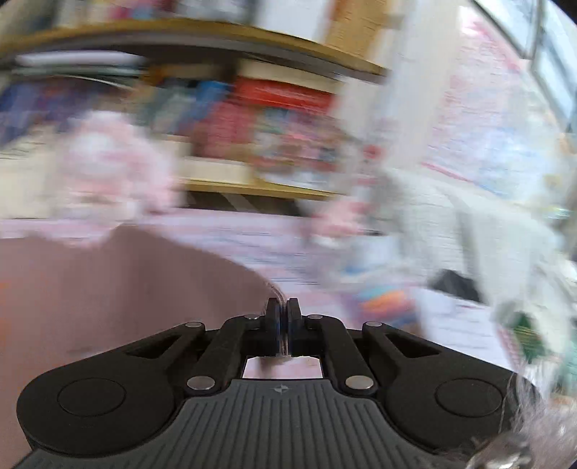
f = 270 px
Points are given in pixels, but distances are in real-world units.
Q: What distance separates pixel (445,315) from pixel (67,138)? Round it.
A: 73 centimetres
Q: Tell me if pixel (440,256) is beyond 40 centimetres from the camera. True or false?
A: true
Q: How far back from pixel (300,125) is pixel (479,197) along the optical axis? Round it.
A: 53 centimetres
Q: ok so pixel (383,46) and pixel (445,315), which one is further away from the camera in this shot
A: pixel (383,46)
Q: Along the viewing direction, how far away is pixel (174,44)? Round it.
A: 38 centimetres
